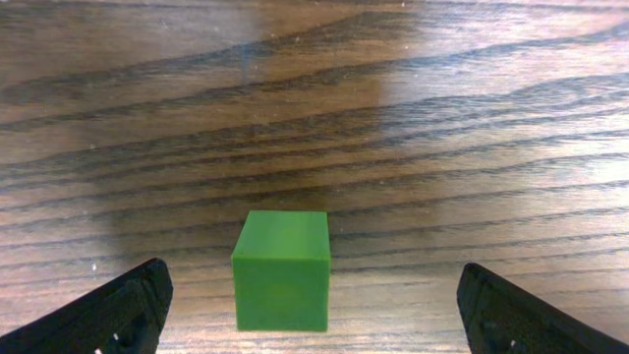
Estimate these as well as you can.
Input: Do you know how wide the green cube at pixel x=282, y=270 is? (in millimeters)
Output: about 25 millimeters
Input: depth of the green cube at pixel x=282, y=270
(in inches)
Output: about 3.3 inches
